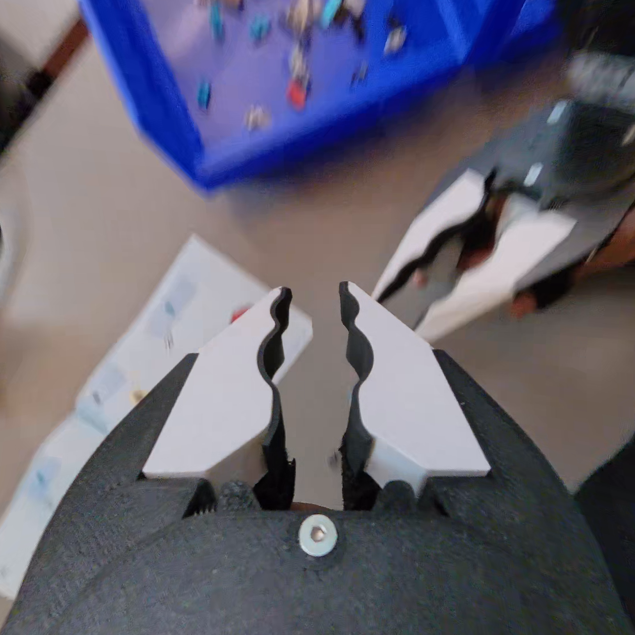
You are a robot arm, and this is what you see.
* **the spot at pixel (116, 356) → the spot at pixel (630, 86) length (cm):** 36.7
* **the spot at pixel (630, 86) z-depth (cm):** 14.6
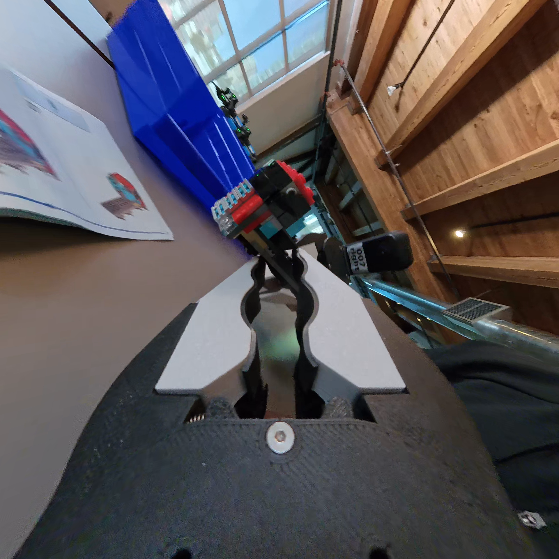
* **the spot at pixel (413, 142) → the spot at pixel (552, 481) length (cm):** 493.4
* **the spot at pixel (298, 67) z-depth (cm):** 382.2
